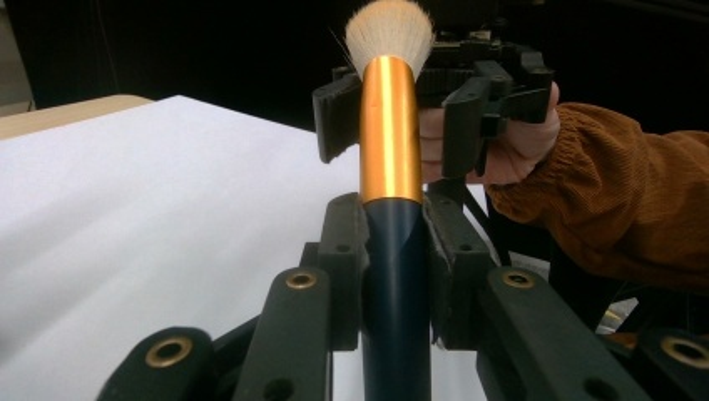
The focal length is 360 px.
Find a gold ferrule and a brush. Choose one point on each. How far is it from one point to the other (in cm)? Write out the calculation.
Gold ferrule: pixel (390, 154), depth ≈ 8.6 cm
Brush: pixel (390, 29), depth ≈ 9.9 cm
Offset across the image ≈ 3.6 cm
Depth offset = 9.9 − 8.6 = 1.3 cm
Straight-line distance = √(offset across the image² + depth offset²) = √(3.6² + 1.3²) = 3.8 cm
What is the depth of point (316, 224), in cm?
34.1
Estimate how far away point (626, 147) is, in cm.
25.5
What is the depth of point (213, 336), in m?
0.212
